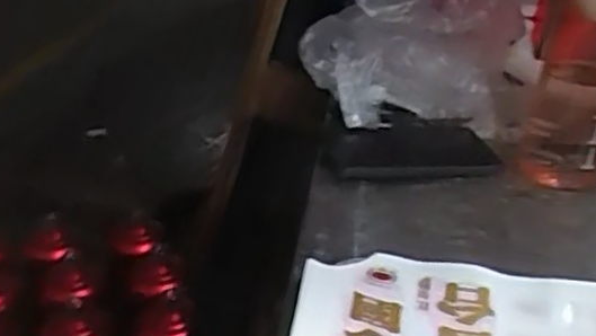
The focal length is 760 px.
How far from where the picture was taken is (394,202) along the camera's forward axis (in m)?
0.681

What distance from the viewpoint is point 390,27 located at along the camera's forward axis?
0.802 metres

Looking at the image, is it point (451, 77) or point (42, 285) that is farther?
point (42, 285)

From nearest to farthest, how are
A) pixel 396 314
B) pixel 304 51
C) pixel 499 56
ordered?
pixel 396 314
pixel 304 51
pixel 499 56

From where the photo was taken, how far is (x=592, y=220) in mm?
663

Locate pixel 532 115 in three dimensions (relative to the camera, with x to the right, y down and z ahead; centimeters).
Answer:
(23.1, -5.2, 74.9)

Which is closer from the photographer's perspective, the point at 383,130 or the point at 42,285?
the point at 383,130

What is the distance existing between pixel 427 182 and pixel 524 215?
89mm

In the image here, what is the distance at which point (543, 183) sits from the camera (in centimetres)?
71.0

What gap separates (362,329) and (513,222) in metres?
0.274

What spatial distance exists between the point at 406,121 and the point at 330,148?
0.112m

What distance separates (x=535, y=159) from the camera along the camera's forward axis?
734 mm

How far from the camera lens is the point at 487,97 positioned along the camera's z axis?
0.811m

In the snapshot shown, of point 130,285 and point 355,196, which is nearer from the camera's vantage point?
point 355,196

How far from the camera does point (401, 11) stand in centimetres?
79.6

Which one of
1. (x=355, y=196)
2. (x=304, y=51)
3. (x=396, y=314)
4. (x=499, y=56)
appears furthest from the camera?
(x=499, y=56)

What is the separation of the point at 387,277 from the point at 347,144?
9.67 inches

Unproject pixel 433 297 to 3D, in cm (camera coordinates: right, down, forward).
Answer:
(8.6, 8.2, 48.7)

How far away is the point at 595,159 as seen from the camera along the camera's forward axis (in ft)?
2.251

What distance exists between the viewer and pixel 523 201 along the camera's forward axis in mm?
690

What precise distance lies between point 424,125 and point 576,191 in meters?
0.162

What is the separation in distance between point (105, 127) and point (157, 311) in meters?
1.724

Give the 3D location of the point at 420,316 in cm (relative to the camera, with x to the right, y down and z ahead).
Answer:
(7.6, 9.1, 47.2)
